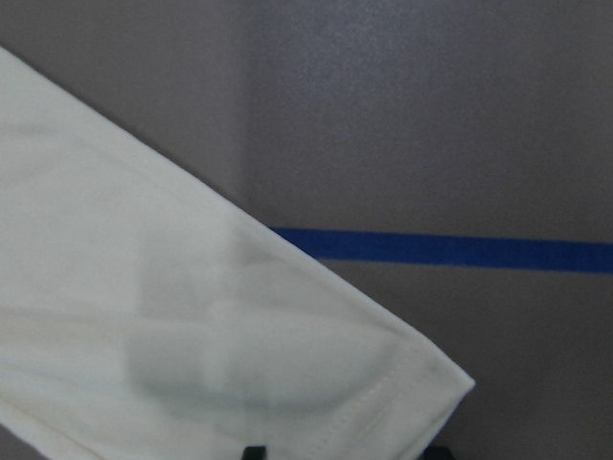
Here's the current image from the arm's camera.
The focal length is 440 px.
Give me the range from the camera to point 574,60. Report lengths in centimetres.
14.8 cm from the camera.
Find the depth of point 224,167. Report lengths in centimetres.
Roughly 15.5 cm.
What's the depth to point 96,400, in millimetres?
Close to 152 mm.
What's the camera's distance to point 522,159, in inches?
I'd say 5.8 in.
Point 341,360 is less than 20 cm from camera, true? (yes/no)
Yes.
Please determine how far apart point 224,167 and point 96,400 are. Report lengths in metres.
It comes to 0.091 m.
